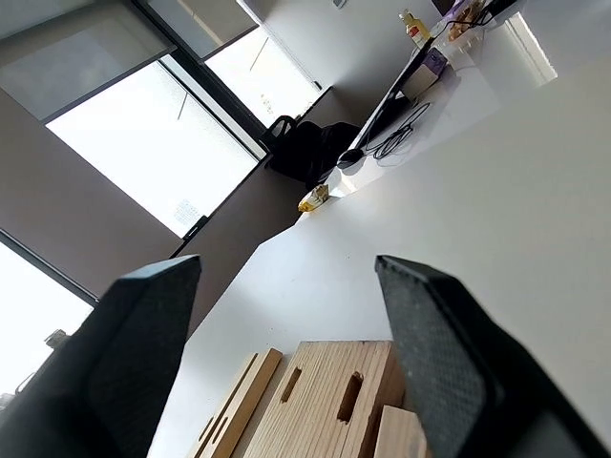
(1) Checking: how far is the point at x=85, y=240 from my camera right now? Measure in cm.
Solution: Close to 132.5 cm.
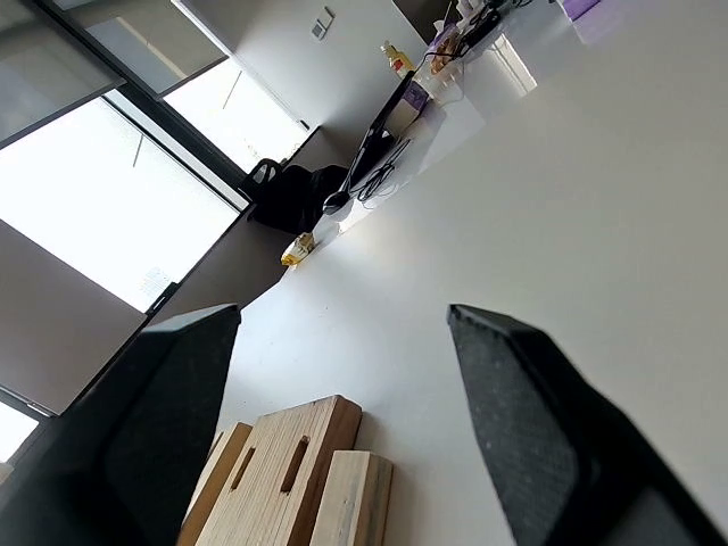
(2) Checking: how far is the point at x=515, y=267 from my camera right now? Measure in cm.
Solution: Close to 23.4 cm.
